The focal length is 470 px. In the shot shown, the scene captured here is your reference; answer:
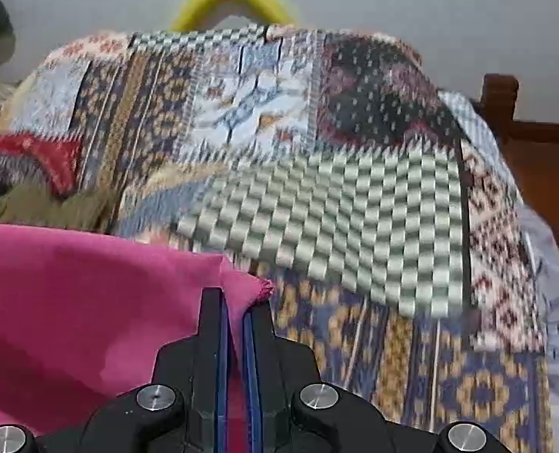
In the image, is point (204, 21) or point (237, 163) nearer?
point (237, 163)

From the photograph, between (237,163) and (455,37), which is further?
(455,37)

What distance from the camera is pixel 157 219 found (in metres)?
0.421

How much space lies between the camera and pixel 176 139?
64.2cm

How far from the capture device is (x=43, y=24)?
57.11 inches

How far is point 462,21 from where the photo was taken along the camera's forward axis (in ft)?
4.334

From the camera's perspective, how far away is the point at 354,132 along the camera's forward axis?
561 millimetres

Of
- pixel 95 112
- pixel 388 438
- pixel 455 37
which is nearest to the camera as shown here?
pixel 388 438

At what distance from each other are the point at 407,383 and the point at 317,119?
35.2 cm

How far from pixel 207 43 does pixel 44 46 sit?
1.124 metres

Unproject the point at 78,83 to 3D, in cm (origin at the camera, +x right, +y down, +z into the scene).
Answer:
(-32.3, -23.0, 69.4)

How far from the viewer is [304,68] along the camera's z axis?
2.042 ft

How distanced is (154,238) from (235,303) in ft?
0.932

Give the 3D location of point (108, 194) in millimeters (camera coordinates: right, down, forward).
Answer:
(-191, -35, 508)

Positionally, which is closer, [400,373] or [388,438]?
[388,438]

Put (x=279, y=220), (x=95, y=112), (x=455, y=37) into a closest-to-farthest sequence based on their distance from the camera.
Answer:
1. (x=279, y=220)
2. (x=95, y=112)
3. (x=455, y=37)

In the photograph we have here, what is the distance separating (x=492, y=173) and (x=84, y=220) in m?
0.451

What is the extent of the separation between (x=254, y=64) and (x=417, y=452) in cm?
69.5

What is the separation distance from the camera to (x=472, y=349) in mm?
364

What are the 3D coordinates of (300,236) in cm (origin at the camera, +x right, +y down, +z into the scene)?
(1.8, 0.9, 41.9)

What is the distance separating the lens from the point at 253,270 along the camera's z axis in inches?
15.34

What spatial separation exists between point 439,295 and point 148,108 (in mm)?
494

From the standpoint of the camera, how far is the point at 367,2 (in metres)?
1.326
